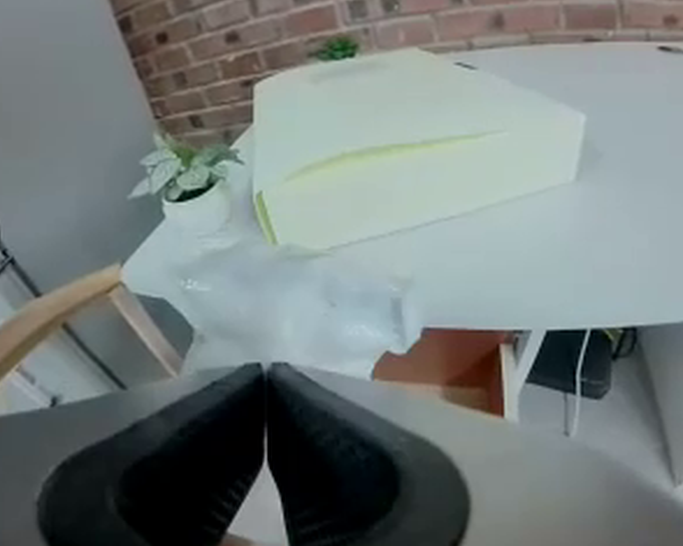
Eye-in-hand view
[request] The surface at 161,354 is how far from the surface at 80,36?
[reply] Around 663 mm.
[request] The surface at 80,36 and the surface at 437,289: which of them is farther from the lens?
[reply] The surface at 80,36.
[request] Which one is more in the foreground, the surface at 588,259 or the surface at 235,145?
[reply] The surface at 588,259.
[request] Estimate how far from the lens the surface at 361,365 is.
[reply] Around 130 mm.
[request] Please estimate how far the surface at 52,15 lies from the surface at 588,259.
[reply] Around 877 mm.
[request] Could you work out the distance between the surface at 437,289 and the surface at 235,145?
[reply] Around 347 mm.
